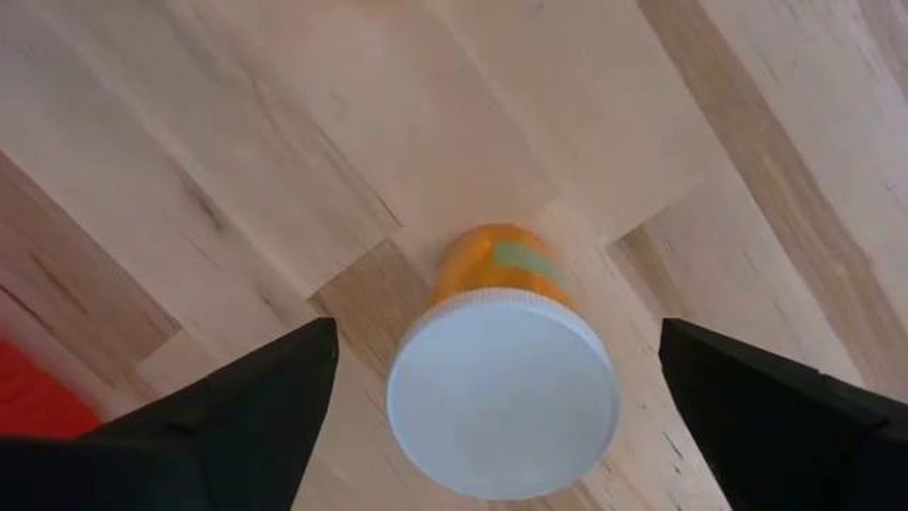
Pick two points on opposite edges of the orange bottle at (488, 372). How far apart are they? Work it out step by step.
Physical size ≈ 4.2 cm
Edges: (391, 426), (585, 320)
Size in the image = √((585 − 391)² + (426 − 320)²) = 221 px
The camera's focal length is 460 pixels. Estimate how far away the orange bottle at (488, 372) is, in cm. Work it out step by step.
Distance = focal length × physical size ÷ size in the image = 460 × 4.2 ÷ 221 = 8.7 cm
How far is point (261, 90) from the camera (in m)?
0.14
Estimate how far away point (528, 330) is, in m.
0.08
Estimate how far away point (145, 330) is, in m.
0.17
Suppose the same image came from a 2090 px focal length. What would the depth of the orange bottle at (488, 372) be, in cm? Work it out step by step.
Distance = focal length × physical size ÷ size in the image = 2090 × 4.2 ÷ 221 = 39.7 cm
